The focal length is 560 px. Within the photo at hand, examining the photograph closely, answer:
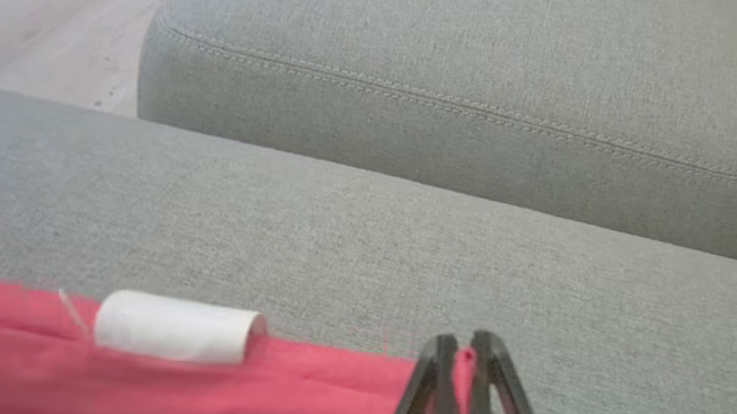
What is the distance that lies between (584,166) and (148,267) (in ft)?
0.963

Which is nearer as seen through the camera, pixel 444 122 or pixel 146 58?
pixel 444 122

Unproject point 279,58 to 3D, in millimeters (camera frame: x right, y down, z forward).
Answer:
(-62, -106, 445)

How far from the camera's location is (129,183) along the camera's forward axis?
0.930ft

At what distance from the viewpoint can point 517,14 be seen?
0.454 meters

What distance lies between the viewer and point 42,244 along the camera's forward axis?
24.5 cm

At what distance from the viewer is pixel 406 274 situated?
241 mm

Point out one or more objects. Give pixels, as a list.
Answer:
- red hem (71, 398)

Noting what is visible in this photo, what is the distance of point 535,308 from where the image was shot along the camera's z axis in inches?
9.09

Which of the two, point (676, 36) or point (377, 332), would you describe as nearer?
point (377, 332)

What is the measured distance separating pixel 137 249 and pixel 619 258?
0.222 meters

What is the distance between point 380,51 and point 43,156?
0.231 metres

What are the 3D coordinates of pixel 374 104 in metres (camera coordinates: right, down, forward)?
(0.006, -0.073, 0.427)

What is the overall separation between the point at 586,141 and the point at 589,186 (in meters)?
0.032

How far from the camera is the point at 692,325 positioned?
23.0cm

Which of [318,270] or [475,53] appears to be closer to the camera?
[318,270]

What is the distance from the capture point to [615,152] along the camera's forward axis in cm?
38.8

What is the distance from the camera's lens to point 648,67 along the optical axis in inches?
16.53
